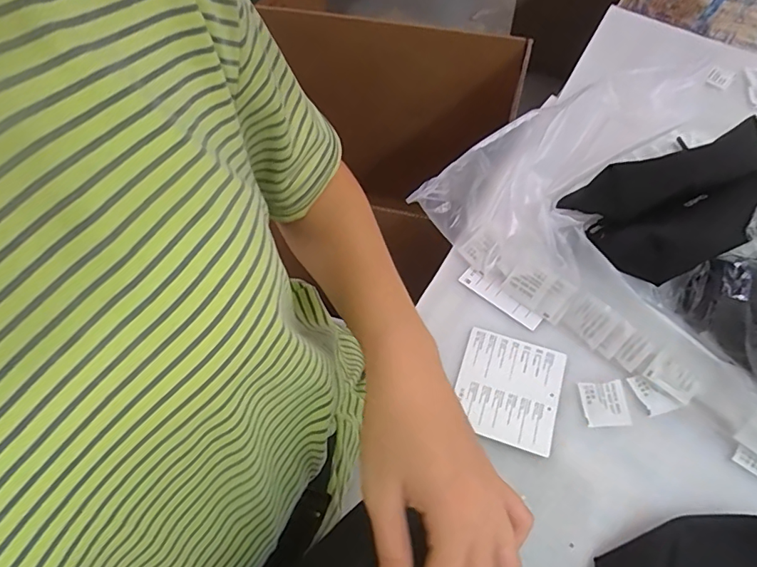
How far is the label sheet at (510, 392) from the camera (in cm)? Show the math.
Edge pixels: (457, 374), (558, 404)
Physical size ≈ 9.6 cm
Apparent size = √((558 − 457)² + (404 − 374)²) = 105 px
Focal length ≈ 490 px
Distance from the camera = focal length × physical size / apparent size = 490 × 9.6 / 105 = 44.8 cm
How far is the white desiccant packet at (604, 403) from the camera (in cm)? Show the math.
Edge pixels: (577, 383), (632, 424)
Physical size ≈ 5.9 cm
Apparent size = √((632 − 577)² + (424 − 383)²) = 69 px
Distance from the camera = focal length × physical size / apparent size = 490 × 5.9 / 69 = 41.9 cm
